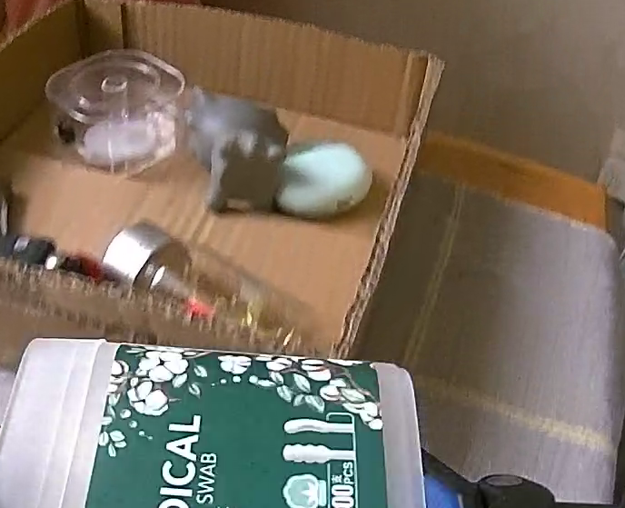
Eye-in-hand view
how much farther the surface at (575, 282) is than the surface at (17, 323) ... 113 mm.
sensor-to-surface at (517, 493) distance ... 92 mm.
distance from camera to the surface at (369, 459) ... 104 mm.
farther from lens, the surface at (249, 293) or the surface at (252, 109) ... The surface at (252, 109).
the surface at (8, 194) z-depth ... 348 mm.
3D distance between the surface at (8, 194) and the surface at (17, 323) ... 116 mm.
the surface at (252, 109)–the surface at (517, 493) distance ... 301 mm.
